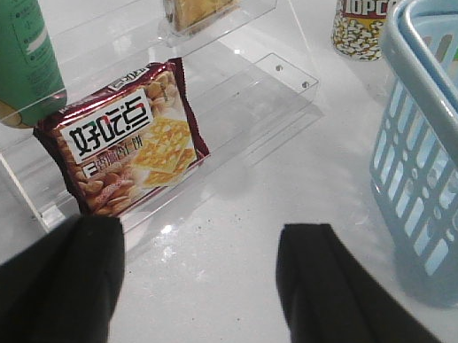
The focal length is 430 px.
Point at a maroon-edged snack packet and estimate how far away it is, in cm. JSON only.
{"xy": [127, 142], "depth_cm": 38.3}
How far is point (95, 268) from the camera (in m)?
0.092
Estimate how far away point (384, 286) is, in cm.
38.4
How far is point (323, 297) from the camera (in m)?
0.085
